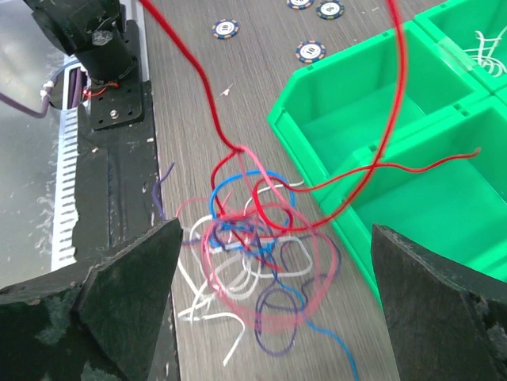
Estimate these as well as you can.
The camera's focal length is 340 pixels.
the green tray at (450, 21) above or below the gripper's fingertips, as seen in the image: above
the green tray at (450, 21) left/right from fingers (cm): 19 to the right
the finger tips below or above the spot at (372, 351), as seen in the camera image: above
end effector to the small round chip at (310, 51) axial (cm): 36
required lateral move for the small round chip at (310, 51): right
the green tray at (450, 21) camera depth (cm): 38
